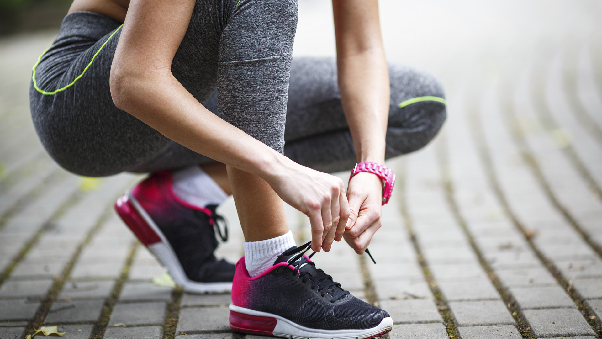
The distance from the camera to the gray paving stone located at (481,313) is 1.32 meters.
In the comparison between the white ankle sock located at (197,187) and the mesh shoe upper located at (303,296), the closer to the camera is the mesh shoe upper.
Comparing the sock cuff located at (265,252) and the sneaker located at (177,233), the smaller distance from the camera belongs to the sock cuff.
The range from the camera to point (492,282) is 1.44 meters.
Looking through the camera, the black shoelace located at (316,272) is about 1.24 meters away.
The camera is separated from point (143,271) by 1.56 meters.
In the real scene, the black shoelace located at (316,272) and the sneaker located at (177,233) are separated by 0.30 meters, point to point.
